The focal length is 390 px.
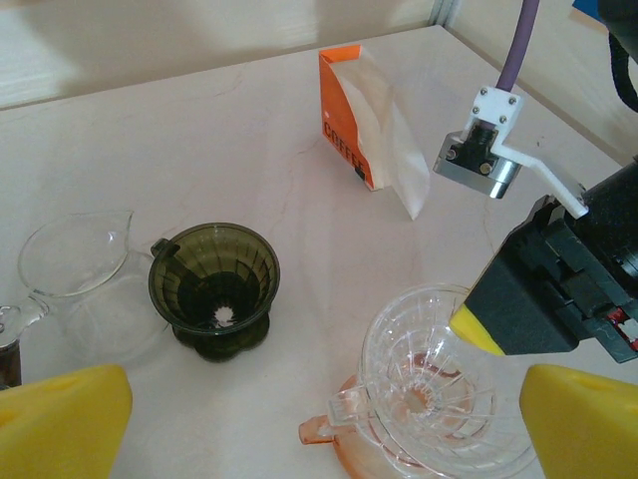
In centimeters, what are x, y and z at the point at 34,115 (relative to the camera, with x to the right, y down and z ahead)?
(-38.4, -16.6, 52.2)

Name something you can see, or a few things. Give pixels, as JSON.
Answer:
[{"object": "clear ribbed dripper", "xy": [439, 394]}]

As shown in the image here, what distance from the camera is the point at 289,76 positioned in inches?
25.21

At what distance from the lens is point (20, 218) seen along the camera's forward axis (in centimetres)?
42.9

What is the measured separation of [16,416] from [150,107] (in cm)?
56.7

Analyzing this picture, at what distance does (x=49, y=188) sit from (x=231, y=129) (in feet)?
0.774

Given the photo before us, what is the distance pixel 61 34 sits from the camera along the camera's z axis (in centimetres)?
50.1

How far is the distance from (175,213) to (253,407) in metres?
0.238

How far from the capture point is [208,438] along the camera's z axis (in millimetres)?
326

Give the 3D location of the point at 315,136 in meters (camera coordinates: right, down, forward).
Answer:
(-0.006, -0.147, 0.562)

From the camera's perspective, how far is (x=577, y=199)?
18.0cm

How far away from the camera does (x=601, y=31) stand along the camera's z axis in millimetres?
608

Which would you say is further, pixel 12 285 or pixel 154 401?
pixel 12 285

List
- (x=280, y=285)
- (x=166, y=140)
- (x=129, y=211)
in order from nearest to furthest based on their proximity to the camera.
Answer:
1. (x=280, y=285)
2. (x=129, y=211)
3. (x=166, y=140)

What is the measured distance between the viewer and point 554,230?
175mm

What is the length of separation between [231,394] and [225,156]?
11.98 inches

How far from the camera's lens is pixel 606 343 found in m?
0.176

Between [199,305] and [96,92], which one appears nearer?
[199,305]
